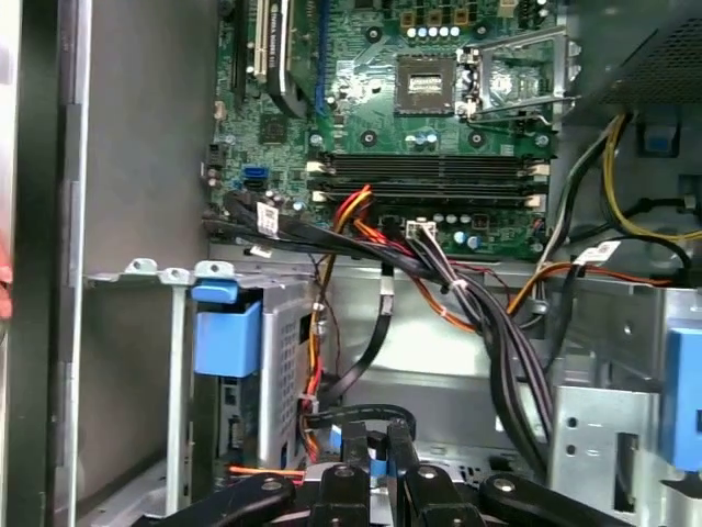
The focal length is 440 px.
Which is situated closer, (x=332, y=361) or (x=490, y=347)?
(x=490, y=347)

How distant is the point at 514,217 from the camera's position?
11.63 inches

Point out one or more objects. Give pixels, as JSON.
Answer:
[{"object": "black wire", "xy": [363, 417]}]

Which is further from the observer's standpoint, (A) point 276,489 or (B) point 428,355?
(B) point 428,355

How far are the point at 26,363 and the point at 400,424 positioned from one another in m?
0.153

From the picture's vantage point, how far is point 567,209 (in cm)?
28.6

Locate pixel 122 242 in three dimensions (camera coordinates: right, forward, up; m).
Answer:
(-0.124, 0.237, 0.014)

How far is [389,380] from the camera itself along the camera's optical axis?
1.068 ft

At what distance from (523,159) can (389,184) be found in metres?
0.088

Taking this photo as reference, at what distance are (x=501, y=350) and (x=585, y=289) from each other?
0.052 metres

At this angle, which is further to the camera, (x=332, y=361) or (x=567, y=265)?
(x=332, y=361)

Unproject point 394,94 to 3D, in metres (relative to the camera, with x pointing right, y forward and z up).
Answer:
(0.032, 0.306, 0.122)

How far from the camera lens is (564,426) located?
0.156 metres

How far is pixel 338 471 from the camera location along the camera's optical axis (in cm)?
11.0

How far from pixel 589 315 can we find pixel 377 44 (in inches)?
8.97

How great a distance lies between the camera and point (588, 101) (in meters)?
0.257

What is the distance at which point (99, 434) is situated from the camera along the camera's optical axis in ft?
0.727

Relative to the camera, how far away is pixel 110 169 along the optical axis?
225 millimetres
